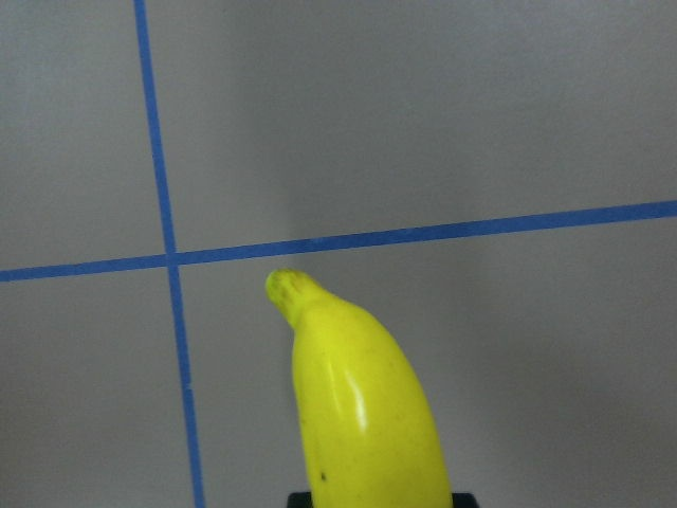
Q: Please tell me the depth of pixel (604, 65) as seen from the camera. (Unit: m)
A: It's roughly 0.309 meters from the lens.
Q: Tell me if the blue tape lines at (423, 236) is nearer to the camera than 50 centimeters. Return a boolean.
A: true
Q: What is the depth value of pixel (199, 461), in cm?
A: Estimated at 39.9 centimeters.
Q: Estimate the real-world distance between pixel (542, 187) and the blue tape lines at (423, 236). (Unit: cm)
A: Around 8.4 centimeters, point to point.
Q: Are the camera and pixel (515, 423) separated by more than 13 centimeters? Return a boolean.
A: true
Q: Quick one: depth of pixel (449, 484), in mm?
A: It's roughly 136 millimeters from the lens.
